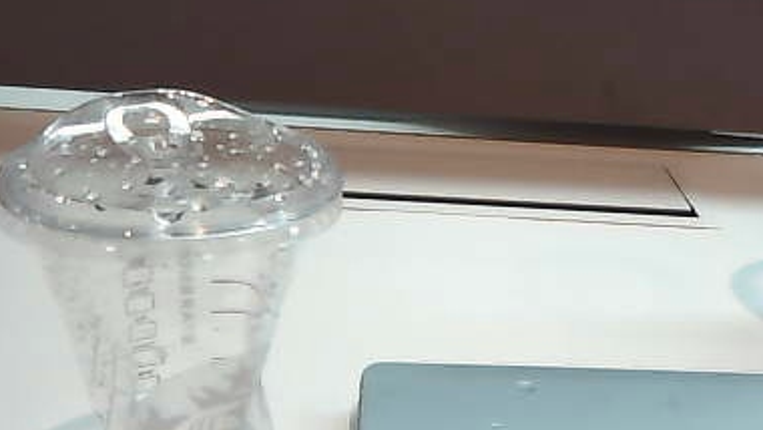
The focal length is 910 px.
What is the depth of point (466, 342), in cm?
46.3
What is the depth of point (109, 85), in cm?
71.7
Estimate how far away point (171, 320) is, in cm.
23.7
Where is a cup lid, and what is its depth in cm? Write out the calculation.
Pixel: (137, 161)
Edge pixels: (3, 163), (334, 163)
Size in pixels = 334 - 3 = 331 px
Physical size ~ 9.0 cm
Depth = focal length * physical size / size in pixels = 910 * 9.0 / 331 = 24.7 cm
